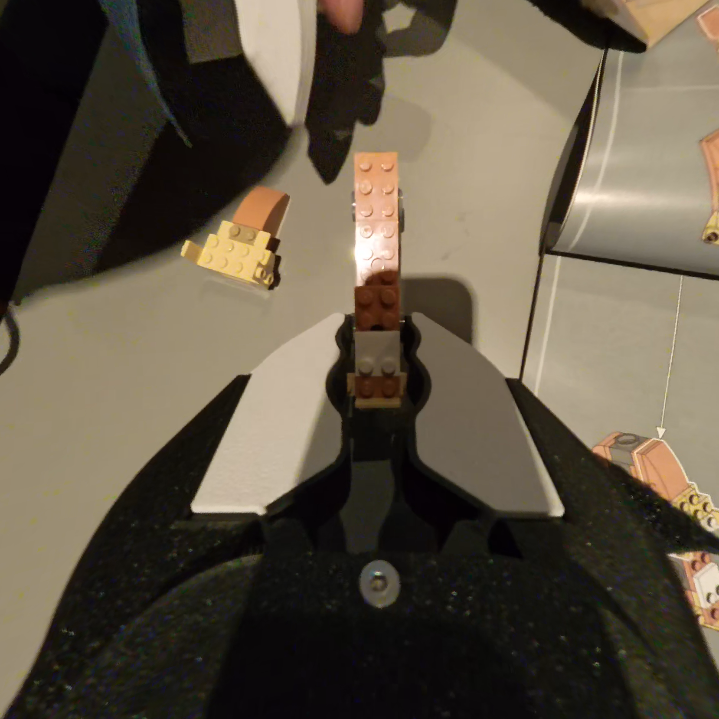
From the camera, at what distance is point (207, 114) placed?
18.8 cm

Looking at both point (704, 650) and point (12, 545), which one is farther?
point (12, 545)

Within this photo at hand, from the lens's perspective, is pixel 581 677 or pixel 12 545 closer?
pixel 581 677

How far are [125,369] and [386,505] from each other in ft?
0.466

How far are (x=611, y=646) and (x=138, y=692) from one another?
0.187 ft

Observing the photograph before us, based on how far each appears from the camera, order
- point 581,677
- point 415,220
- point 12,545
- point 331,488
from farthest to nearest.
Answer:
point 12,545
point 415,220
point 331,488
point 581,677

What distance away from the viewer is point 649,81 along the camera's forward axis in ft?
0.420

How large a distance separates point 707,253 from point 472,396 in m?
0.105

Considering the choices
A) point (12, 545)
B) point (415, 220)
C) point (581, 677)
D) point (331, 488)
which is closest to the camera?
point (581, 677)

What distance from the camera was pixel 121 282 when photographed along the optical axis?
186mm

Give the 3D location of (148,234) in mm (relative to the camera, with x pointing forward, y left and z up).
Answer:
(186, 110, 66)

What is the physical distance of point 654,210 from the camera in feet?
0.363

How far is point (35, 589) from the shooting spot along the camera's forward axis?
0.175m

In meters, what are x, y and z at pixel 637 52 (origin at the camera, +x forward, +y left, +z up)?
(0.144, -0.125, 0.138)

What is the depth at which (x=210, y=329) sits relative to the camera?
0.174m

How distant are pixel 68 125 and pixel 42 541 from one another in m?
0.243

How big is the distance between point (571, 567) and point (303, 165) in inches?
7.38

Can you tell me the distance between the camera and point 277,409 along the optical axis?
3.38 inches

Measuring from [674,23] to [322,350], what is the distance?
0.701 ft

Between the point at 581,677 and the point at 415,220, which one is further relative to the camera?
the point at 415,220

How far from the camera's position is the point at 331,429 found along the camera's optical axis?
8.0 cm

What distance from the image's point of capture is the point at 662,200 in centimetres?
10.9

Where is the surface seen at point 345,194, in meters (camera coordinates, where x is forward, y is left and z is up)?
(0.168, 0.007, 0.081)
